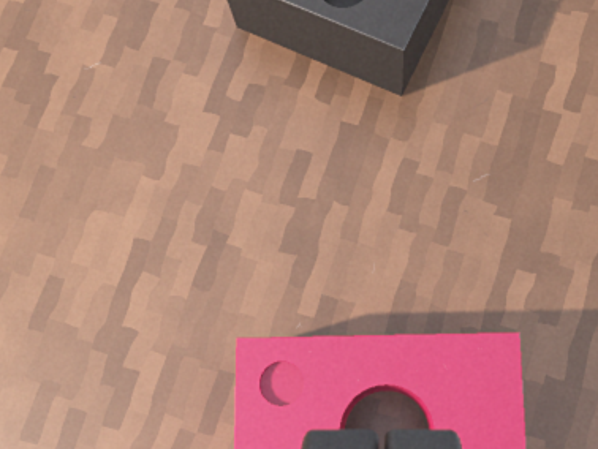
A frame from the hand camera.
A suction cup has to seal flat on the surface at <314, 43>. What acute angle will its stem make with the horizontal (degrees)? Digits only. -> 0
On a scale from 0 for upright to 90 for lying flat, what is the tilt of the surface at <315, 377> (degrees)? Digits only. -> 90
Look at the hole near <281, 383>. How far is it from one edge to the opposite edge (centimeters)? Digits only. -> 2
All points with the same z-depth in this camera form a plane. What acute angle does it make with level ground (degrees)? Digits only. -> 18
